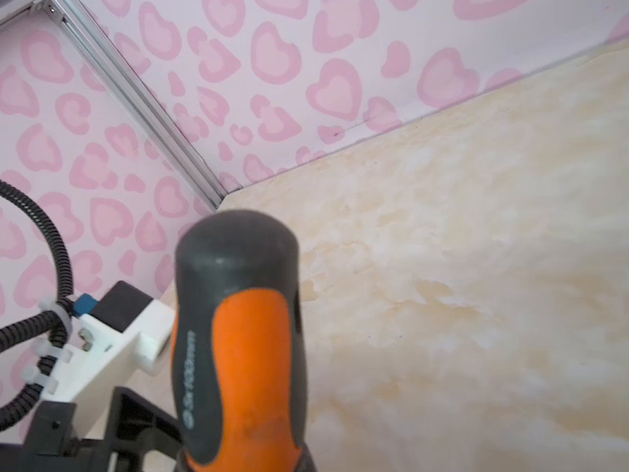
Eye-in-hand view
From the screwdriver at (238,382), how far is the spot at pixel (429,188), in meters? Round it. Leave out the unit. 0.31
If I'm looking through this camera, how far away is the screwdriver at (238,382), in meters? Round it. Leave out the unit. 0.06
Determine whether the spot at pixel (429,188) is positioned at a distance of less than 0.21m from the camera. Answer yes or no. no
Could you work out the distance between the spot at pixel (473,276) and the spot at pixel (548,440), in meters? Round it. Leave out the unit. 0.10
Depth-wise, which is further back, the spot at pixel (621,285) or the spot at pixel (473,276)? spot at pixel (473,276)
